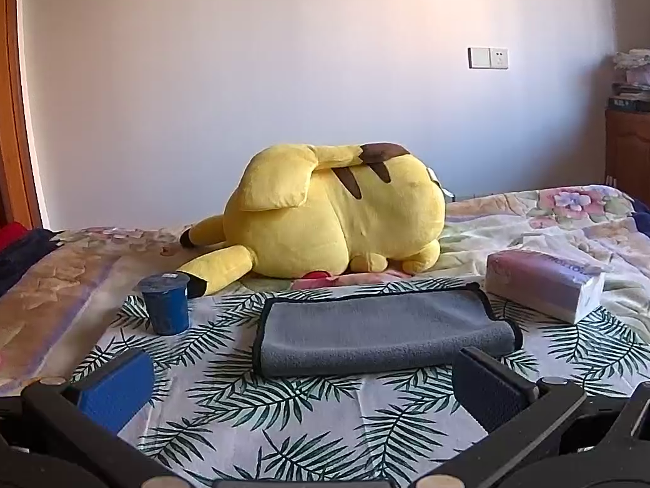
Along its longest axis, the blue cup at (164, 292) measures 7.8 centimetres.
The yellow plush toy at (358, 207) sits 75.2 centimetres from the camera.
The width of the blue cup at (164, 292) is 5.2 centimetres.
